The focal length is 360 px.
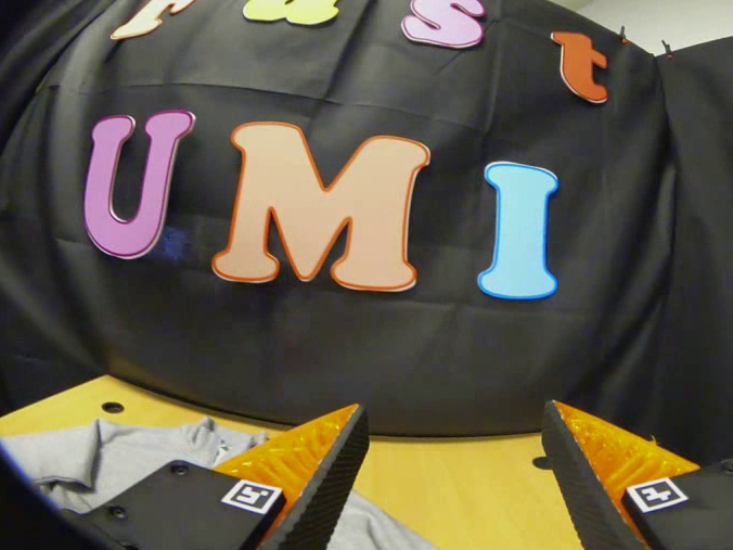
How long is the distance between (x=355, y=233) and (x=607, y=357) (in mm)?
624

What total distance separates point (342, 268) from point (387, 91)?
0.422 meters

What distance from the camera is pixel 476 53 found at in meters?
0.656

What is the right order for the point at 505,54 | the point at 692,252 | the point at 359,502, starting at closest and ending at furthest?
the point at 359,502 → the point at 692,252 → the point at 505,54

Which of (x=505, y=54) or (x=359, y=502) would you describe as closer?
(x=359, y=502)

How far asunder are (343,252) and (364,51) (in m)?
0.513

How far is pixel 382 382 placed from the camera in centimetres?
62.7

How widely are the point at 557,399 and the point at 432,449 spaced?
0.300m

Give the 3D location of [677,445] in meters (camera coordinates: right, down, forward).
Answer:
(0.709, 0.509, 0.498)

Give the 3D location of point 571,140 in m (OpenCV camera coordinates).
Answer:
(0.474, -0.371, 0.668)

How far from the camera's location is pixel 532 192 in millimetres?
650

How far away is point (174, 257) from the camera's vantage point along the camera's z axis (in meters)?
0.603

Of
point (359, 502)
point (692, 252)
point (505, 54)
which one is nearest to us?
point (359, 502)

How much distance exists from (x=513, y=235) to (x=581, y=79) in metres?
0.589

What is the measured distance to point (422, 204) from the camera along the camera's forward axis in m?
0.638

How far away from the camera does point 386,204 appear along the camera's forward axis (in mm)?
628

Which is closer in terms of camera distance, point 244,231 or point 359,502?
point 359,502

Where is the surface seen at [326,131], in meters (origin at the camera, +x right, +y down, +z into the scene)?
(-0.090, -0.306, 0.620)

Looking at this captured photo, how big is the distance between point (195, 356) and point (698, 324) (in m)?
1.097

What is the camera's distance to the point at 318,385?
2.072 feet

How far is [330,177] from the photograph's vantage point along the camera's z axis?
621 mm

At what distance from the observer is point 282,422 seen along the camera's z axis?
0.645 meters
